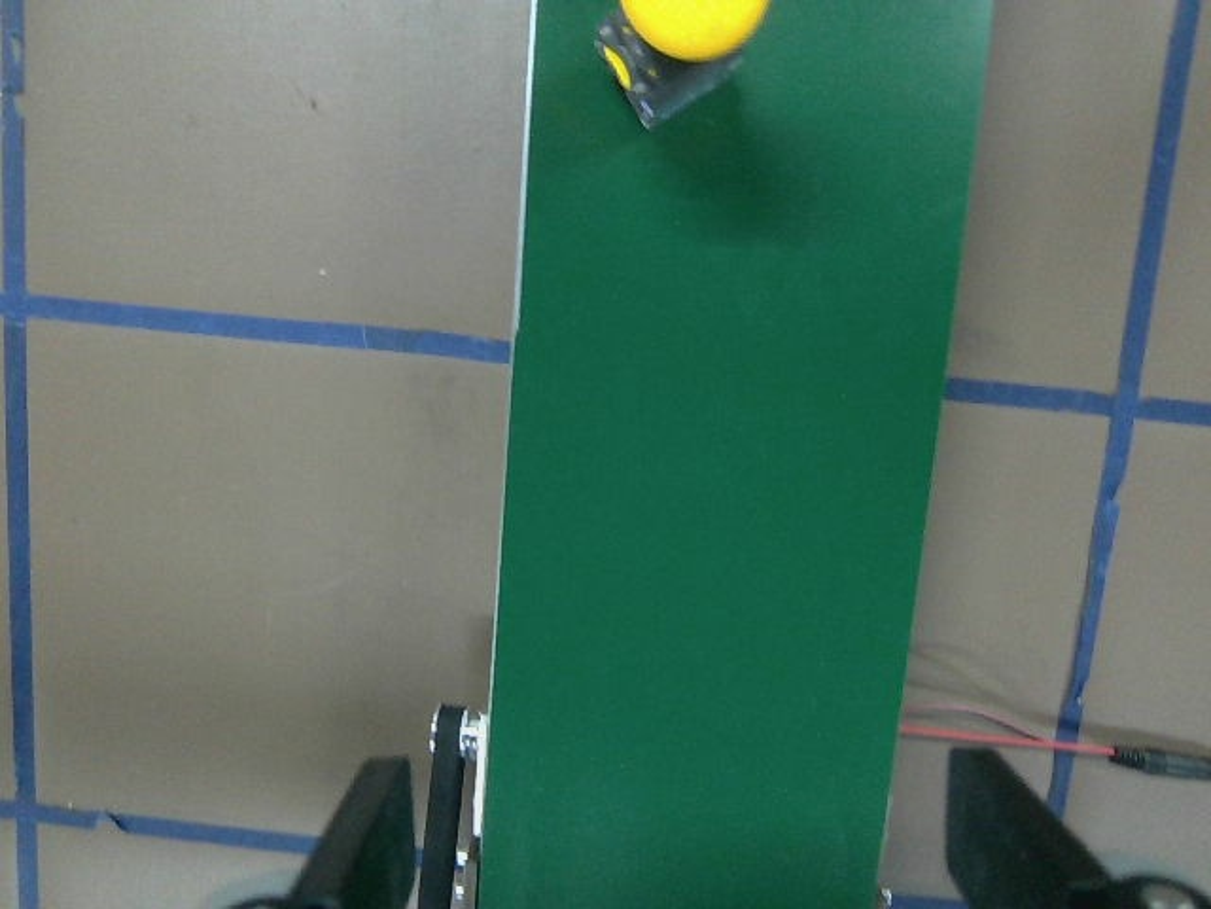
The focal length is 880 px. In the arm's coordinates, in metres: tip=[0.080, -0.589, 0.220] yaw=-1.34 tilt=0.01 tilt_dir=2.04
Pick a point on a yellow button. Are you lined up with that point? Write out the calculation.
Yellow button: pixel (691, 29)
Going straight down, the gripper lands at: (648, 566)
Offset right in the image ≈ 0.009 m
Offset up in the image ≈ 0.146 m
Image right, in the arm's axes = (cos(yaw), sin(yaw)) = (cos(-1.34), sin(-1.34)) = (0.229, -0.973)
Image up, in the arm's axes = (-sin(yaw), cos(yaw)) = (0.973, 0.229)
Move = offset right · image right + offset up · image up = 0.009 · (0.229, -0.973) + 0.146 · (0.973, 0.229) = (0.144, 0.025) m
Target = tip + move = (0.080, -0.589) + (0.144, 0.025) = (0.224, -0.564) m
Length of the move = √(0.144² + 0.025²) = 0.146 m
Lined up (within 0.02 m)? 0.146 ≥ 0.02, so no
